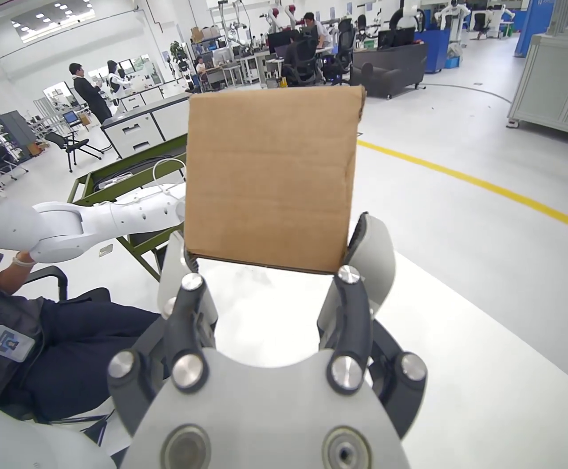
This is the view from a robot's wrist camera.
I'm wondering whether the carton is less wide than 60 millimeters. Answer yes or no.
No.
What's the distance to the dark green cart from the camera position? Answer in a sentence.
The distance from the camera to the dark green cart is 905 millimeters.
